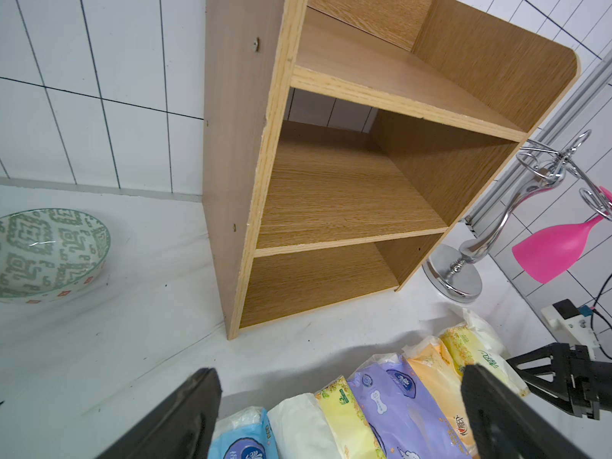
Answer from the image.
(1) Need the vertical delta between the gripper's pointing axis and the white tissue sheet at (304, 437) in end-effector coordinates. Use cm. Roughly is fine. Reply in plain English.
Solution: Viewed through the wrist-mounted camera, the white tissue sheet at (304, 437) is displaced vertically from the gripper's boresight by 19 cm down.
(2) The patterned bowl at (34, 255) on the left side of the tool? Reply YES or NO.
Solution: YES
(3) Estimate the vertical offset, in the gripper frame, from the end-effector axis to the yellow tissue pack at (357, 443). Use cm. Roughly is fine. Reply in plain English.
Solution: In the wrist view, the vertical jog that puts the tool tip in line with the yellow tissue pack at (357, 443) is 22 cm down.
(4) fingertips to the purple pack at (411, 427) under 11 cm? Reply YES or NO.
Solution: NO
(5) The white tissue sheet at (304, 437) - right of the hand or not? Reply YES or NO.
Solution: NO
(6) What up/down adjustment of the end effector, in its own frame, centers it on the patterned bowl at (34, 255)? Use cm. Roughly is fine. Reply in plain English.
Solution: The up/down offset of the patterned bowl at (34, 255) from the tool axis, in the gripper's frame, is 8 cm down.
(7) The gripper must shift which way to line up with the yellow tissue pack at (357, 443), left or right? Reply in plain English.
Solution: The yellow tissue pack at (357, 443) lies to the gripper's right.
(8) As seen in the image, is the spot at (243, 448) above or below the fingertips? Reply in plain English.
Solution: The spot at (243, 448) appears below the fingertips in the image.
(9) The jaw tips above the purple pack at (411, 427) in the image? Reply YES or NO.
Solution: YES.
